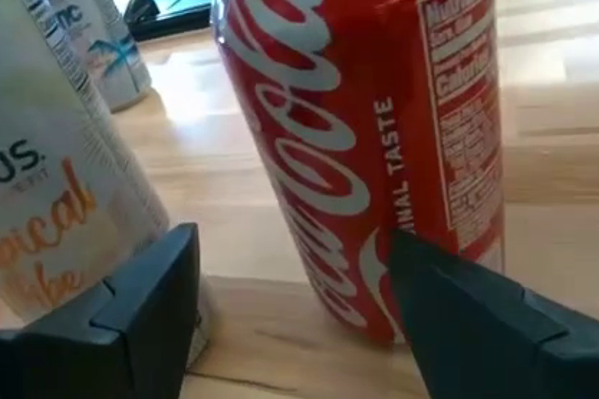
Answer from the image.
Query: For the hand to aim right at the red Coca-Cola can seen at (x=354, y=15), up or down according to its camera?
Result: Up
